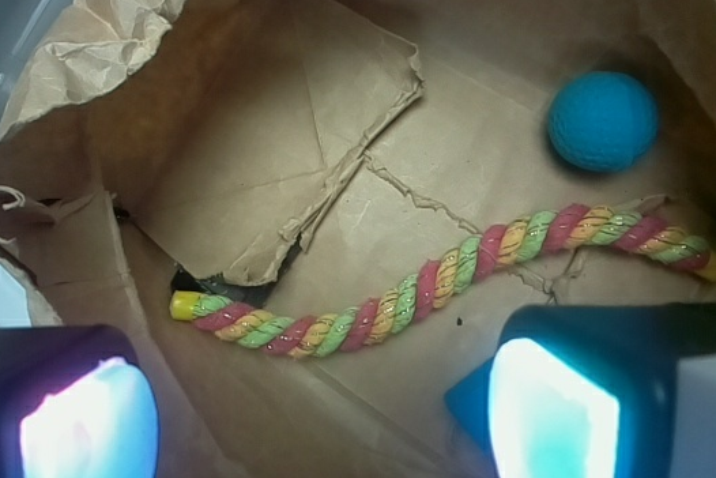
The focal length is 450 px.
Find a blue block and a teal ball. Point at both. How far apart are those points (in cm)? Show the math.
Blue block: pixel (466, 402), depth ~ 17.5 cm
Teal ball: pixel (602, 120), depth ~ 16.3 cm
Offset across the image ~ 12.0 cm
Depth offset = 17.5 - 16.3 = 1.2 cm
Distance = sqrt(offset across the image**2 + depth offset**2) = sqrt(12.0**2 + 1.2**2) = 12.1 cm
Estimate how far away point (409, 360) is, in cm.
19.9
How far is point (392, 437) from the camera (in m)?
0.197
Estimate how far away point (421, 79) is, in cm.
19.9
